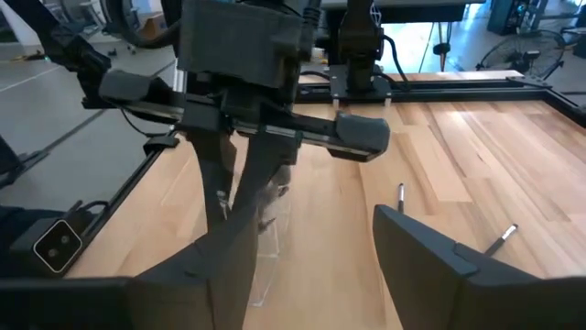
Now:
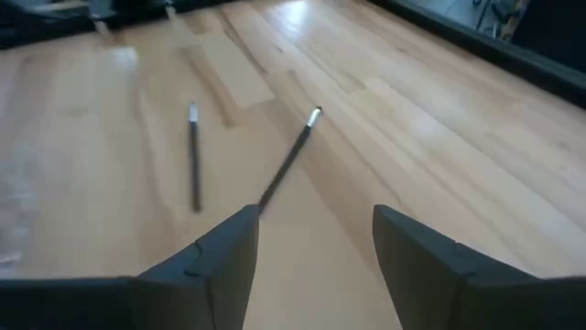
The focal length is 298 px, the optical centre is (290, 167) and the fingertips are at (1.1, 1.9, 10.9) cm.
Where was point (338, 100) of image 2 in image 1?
[536, 223]
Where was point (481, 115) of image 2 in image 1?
out of view
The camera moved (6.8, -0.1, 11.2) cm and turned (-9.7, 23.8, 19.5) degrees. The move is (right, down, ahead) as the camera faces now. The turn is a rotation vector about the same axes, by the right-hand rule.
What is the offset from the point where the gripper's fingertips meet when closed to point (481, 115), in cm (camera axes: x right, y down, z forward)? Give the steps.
Match in image 1: out of view, so can't triangulate
Depth ≈ 28.8 cm
Right of the camera ≈ 18.6 cm
Down from the camera ≈ -5.1 cm
Offset = (right, down, depth) − fingertips = (18.6, -5.1, 28.8) − (1.1, 1.9, 10.9) = (17.5, -7.0, 17.9) cm
If I closed now, would that point be between the fingertips? no
